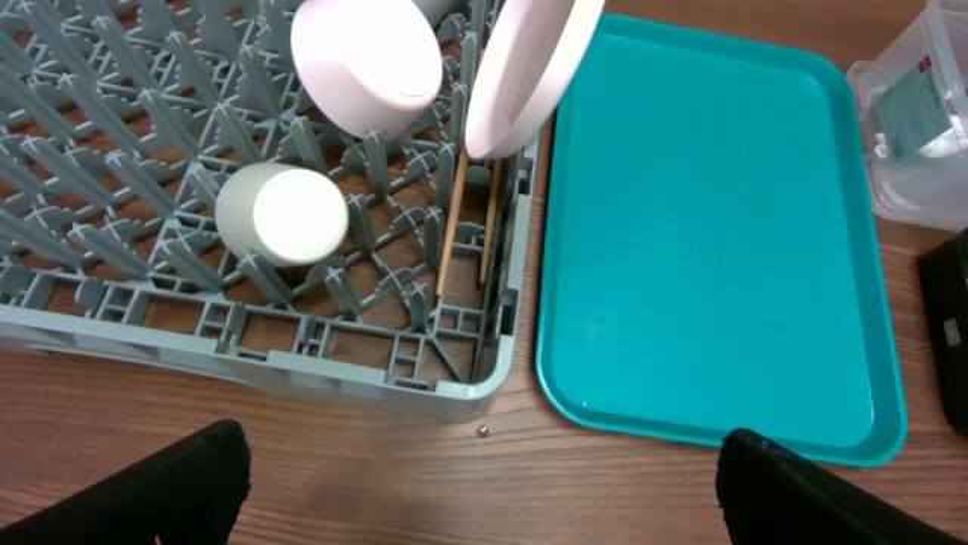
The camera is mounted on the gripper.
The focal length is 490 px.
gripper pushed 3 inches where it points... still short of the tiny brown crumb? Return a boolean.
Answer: true
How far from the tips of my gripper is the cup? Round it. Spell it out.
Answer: nine inches
